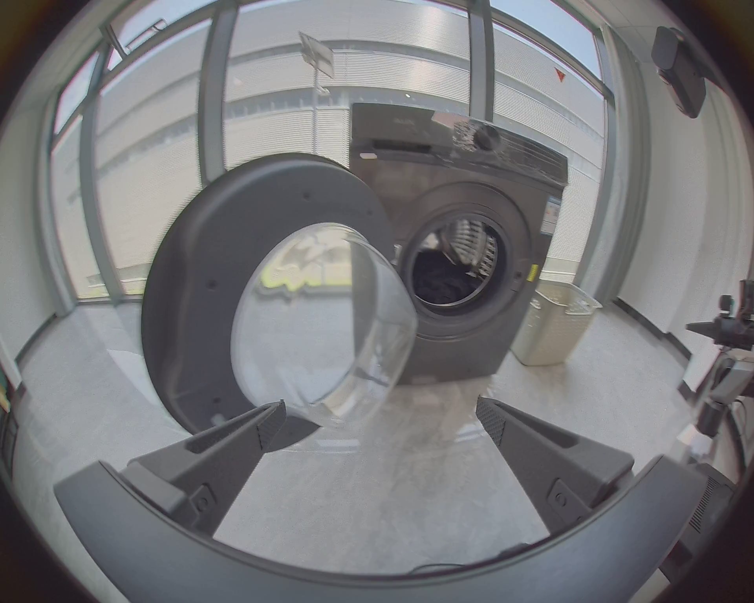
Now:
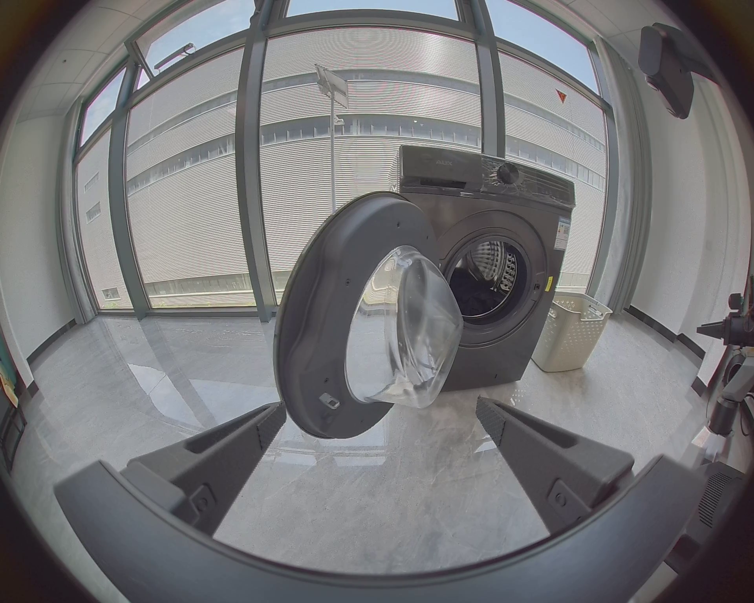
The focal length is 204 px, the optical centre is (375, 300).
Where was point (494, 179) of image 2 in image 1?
[469, 144]
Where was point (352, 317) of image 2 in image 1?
[235, 327]
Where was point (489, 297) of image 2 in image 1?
[463, 283]
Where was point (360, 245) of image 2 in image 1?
[230, 230]
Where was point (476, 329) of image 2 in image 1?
[446, 320]
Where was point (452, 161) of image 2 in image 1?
[416, 121]
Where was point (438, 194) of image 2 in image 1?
[396, 161]
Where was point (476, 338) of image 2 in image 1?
[446, 330]
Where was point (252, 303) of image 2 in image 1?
hidden
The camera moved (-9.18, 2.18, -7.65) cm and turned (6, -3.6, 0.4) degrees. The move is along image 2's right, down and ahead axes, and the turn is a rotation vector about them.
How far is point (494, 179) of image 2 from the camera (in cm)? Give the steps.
In image 1: (469, 144)
Lens distortion: too large to triangulate
Depth: about 43.9 cm
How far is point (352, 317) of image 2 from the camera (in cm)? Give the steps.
In image 1: (235, 327)
Lens distortion: too large to triangulate
Depth: about 24.8 cm
